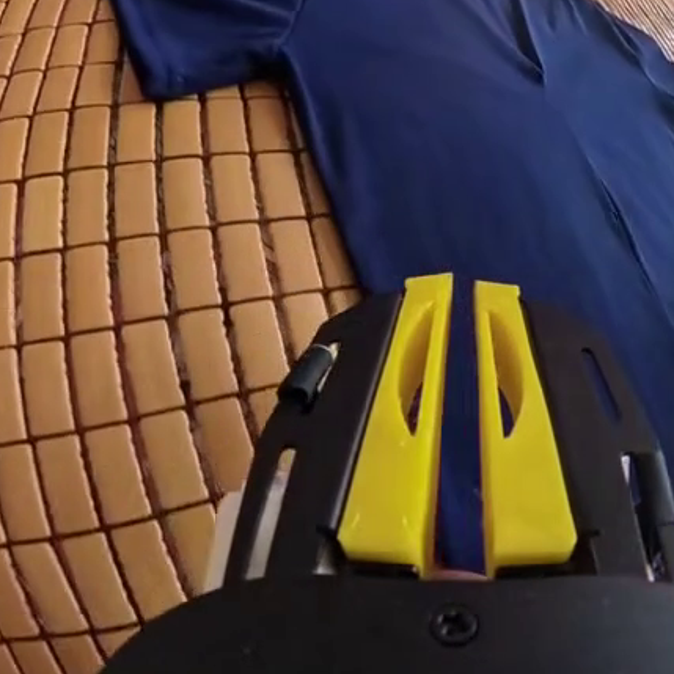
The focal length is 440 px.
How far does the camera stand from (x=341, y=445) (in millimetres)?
80

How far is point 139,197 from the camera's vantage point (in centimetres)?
22.5

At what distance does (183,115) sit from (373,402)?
9.21 inches

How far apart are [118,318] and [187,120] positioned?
12.2 cm

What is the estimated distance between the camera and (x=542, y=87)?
0.34 m

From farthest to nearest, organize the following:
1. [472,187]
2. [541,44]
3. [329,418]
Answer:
[541,44]
[472,187]
[329,418]

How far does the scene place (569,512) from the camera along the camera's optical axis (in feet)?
0.20

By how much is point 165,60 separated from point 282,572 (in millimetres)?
287

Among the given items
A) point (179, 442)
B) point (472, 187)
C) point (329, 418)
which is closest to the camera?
point (329, 418)

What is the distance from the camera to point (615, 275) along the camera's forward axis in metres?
0.29

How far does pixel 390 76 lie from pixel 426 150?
0.07m

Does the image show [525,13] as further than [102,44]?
Yes

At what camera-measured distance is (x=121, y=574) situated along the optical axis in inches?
7.10

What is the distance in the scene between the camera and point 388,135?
0.900ft

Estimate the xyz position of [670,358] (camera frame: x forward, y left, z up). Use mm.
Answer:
(285, -261, -26)

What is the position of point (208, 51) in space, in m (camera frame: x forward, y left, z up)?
(0.253, 0.096, 0.179)

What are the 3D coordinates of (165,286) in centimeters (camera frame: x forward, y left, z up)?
(22.1, 8.7, 2.3)

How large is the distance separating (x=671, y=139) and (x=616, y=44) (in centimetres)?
15.7

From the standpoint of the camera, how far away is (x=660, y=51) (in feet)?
1.45

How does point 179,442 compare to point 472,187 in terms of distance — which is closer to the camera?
point 179,442

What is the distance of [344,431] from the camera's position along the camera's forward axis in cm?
8.2

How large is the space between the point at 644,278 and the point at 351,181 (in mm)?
254
